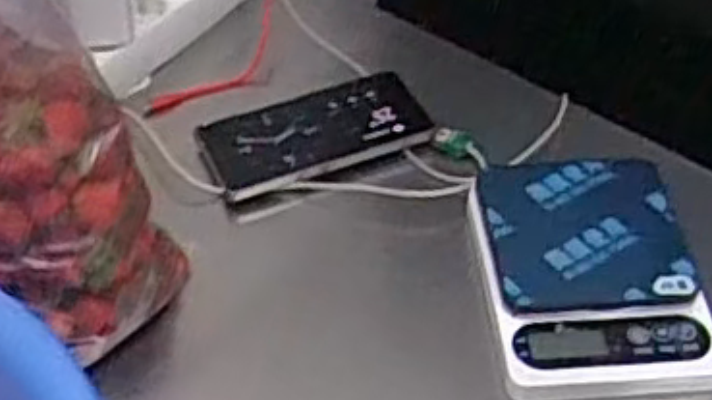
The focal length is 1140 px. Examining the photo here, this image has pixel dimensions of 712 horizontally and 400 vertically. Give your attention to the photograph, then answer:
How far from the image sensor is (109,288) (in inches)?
26.06

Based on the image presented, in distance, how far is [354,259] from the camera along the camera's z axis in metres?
0.817

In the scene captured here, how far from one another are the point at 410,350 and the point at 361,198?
0.115m

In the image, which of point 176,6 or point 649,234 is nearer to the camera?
point 649,234

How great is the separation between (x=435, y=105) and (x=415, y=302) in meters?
0.221

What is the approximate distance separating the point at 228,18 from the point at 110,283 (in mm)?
364

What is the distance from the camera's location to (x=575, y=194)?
0.780 meters

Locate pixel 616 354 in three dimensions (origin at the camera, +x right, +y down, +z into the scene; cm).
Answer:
(16.1, 9.5, 70.5)

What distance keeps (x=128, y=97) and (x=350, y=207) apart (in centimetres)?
20.8

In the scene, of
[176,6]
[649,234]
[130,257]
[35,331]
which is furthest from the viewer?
[176,6]

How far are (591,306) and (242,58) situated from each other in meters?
0.387

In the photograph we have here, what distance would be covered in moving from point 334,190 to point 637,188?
0.697ft

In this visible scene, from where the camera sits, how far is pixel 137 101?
874mm

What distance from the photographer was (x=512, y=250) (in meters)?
0.746

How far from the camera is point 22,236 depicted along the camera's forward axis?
625mm

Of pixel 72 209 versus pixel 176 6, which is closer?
pixel 72 209

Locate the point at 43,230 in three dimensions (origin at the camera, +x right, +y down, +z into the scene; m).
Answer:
(-0.173, 0.017, 0.630)

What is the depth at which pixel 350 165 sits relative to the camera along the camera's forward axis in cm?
83.4

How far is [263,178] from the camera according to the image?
0.818m

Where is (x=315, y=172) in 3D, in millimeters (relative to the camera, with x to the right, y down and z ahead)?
(-29, -20, 823)

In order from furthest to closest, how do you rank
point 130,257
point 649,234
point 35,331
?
1. point 649,234
2. point 130,257
3. point 35,331

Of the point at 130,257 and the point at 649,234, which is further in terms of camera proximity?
the point at 649,234

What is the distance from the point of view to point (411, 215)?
0.819 metres
